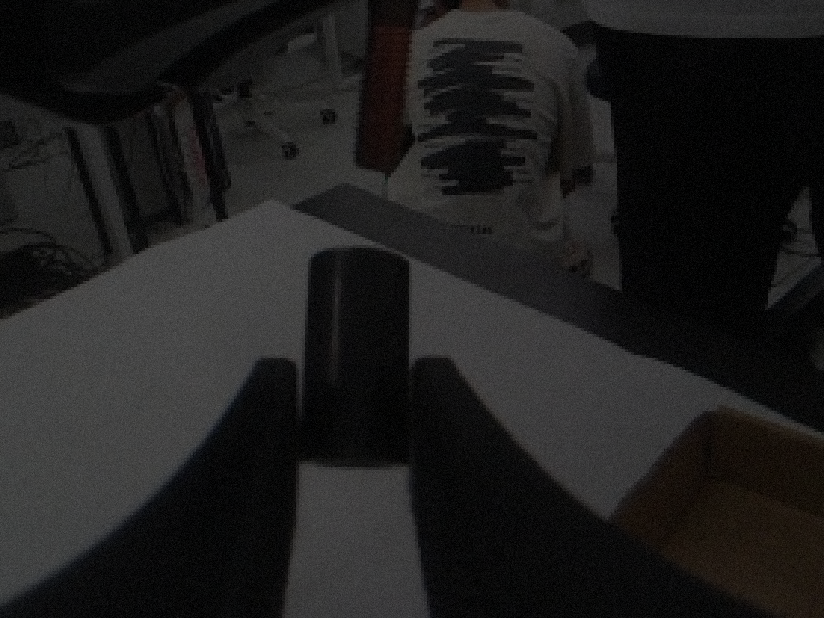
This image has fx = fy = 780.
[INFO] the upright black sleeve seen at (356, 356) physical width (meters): 0.016
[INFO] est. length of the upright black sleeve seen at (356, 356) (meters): 0.032
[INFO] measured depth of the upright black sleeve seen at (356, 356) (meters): 0.115
